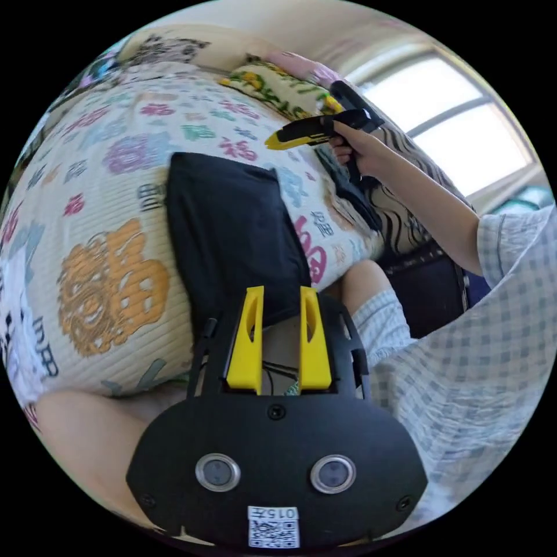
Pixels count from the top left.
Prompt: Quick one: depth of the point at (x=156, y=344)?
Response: 180 mm.

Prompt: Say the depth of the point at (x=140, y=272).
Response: 185 mm.

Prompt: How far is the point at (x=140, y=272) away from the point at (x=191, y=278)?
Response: 82 mm.

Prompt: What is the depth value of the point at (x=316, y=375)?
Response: 62 mm.

